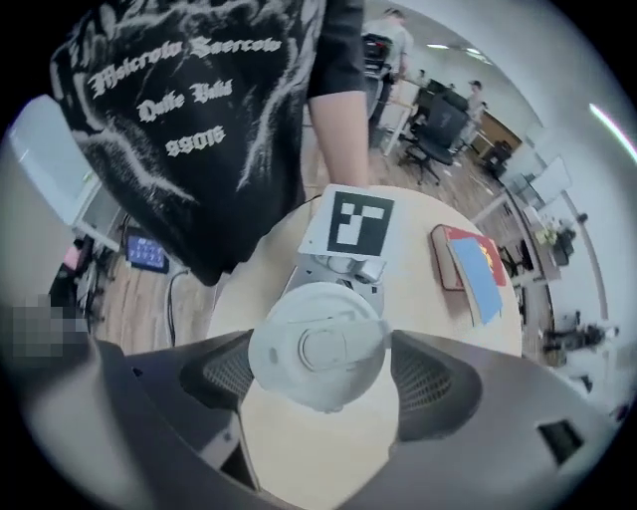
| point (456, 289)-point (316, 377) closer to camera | Point (316, 377). |
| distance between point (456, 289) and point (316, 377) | 41 centimeters. |
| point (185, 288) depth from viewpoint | 92 centimeters. |
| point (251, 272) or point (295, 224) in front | Point (251, 272). |
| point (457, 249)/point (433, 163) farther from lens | Point (433, 163). |
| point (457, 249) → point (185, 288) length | 154 centimeters. |
